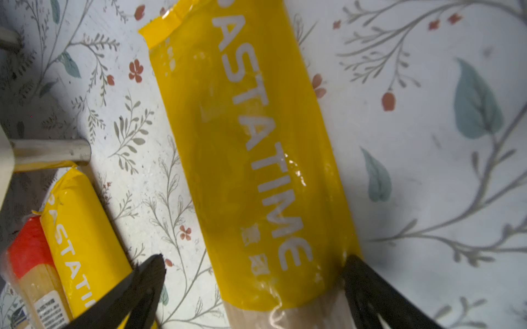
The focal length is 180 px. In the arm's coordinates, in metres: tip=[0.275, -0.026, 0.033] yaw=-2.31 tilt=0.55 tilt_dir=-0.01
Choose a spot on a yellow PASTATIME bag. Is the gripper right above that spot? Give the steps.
Yellow PASTATIME bag: pixel (238, 95)
Going straight down, the gripper lands at: (252, 264)
Gap right in the picture: about -0.006 m
Gap up in the picture: about 0.081 m
Picture right, in the arm's axes = (cos(yaw), sin(yaw)) = (cos(-2.31), sin(-2.31)) = (-0.674, -0.739)
Picture up, in the arm's axes = (-sin(yaw), cos(yaw)) = (0.739, -0.674)
Move = gap right * picture right + gap up * picture up = -0.006 * (-0.674, -0.739) + 0.081 * (0.739, -0.674) = (0.064, -0.050) m
Target = tip + move = (0.275, -0.026) + (0.064, -0.050) = (0.339, -0.076) m
Distance to move = sqrt(0.064^2 + (-0.050)^2) = 0.081 m
Lined up (within 0.02 m)? 0.081 >= 0.02, so no
